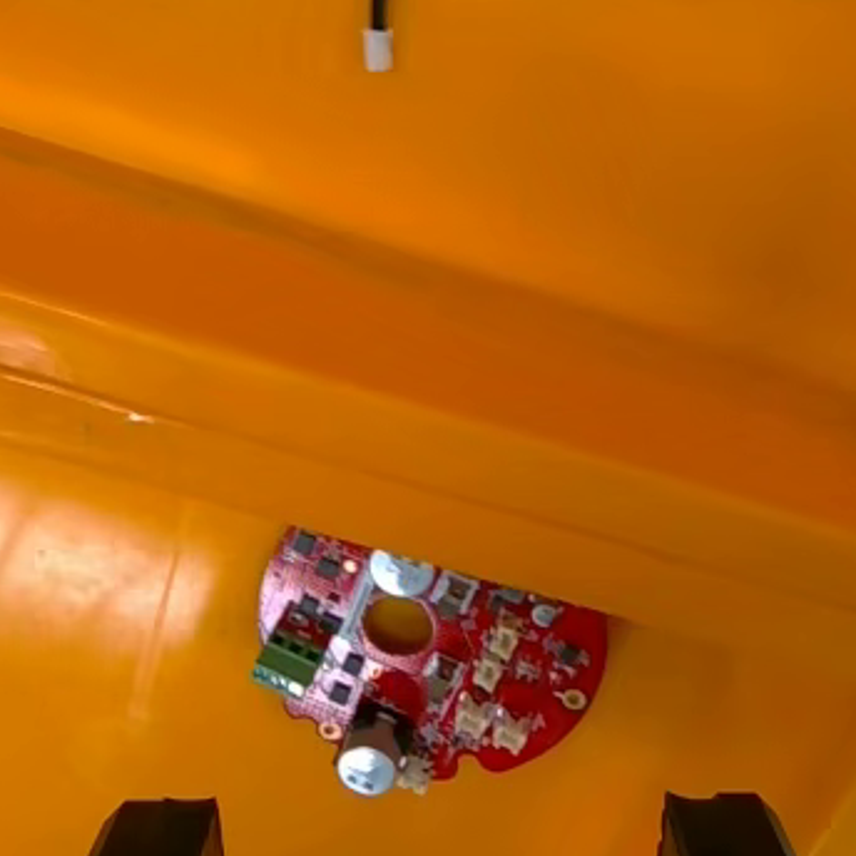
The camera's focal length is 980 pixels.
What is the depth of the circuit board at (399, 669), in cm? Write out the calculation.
Actual size ≈ 8.8 cm
Edge pixels: (259, 630), (578, 720)
Size in pixels = √((578 − 259)² + (720 − 630)²) = 331 px
Distance = focal length × actual size / size in pixels = 980 × 8.8 / 331 = 26.1 cm
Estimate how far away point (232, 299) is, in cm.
18.3
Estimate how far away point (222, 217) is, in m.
0.216
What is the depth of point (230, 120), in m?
0.213
